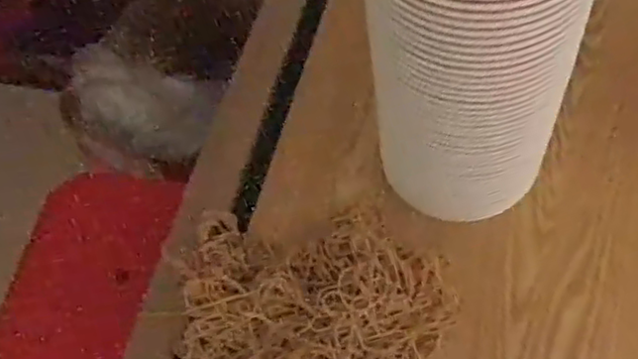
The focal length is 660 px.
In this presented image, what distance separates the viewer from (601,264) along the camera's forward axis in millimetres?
604

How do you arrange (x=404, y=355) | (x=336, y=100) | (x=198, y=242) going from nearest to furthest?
(x=404, y=355)
(x=198, y=242)
(x=336, y=100)

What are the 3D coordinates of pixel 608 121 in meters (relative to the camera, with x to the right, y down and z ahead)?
(0.312, -0.062, 0.689)

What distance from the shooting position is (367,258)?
0.599 metres

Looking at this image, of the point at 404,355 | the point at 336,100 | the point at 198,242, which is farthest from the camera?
the point at 336,100

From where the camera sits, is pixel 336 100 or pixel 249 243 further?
pixel 336 100

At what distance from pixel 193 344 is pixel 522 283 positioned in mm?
308

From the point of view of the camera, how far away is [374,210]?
634 mm

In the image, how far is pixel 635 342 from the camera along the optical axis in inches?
22.35

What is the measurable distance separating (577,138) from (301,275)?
31.5 cm

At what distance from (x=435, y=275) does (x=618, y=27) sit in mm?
373

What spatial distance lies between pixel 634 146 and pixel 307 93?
354 mm

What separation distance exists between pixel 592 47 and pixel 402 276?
35.8 cm

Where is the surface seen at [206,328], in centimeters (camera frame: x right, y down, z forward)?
(-9.9, 13.4, 59.6)

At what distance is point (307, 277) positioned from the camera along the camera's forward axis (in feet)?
1.974

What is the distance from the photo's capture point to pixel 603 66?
2.355 feet

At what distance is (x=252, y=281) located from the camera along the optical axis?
0.602 m

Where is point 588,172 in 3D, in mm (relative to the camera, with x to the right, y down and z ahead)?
(273, -7, 647)

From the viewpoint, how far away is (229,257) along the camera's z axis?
626 mm

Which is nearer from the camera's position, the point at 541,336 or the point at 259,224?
the point at 541,336

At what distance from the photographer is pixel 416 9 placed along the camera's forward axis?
48.6cm

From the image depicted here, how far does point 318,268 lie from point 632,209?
313 millimetres

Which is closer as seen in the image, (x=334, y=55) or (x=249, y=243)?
(x=249, y=243)
